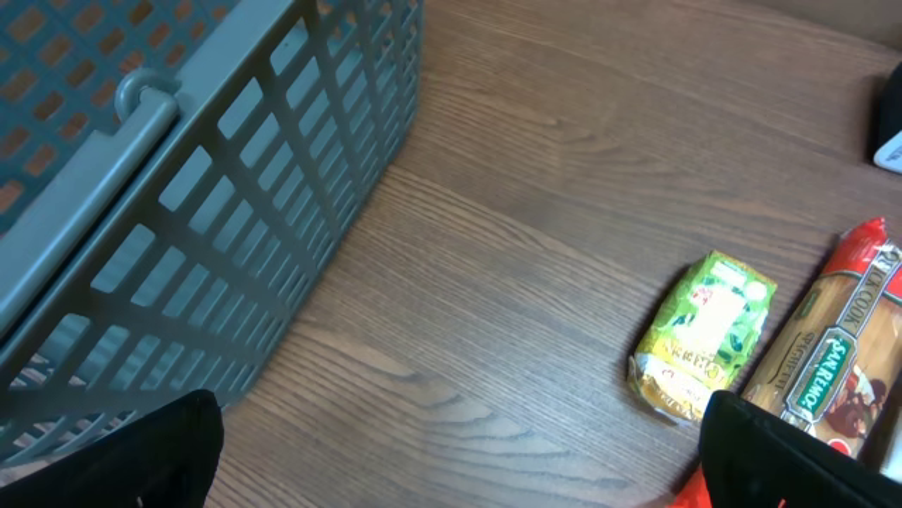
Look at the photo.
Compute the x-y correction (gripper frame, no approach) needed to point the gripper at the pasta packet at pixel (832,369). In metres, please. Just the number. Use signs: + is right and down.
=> 0.279, 0.149
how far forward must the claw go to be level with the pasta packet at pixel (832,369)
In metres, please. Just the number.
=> 0.192
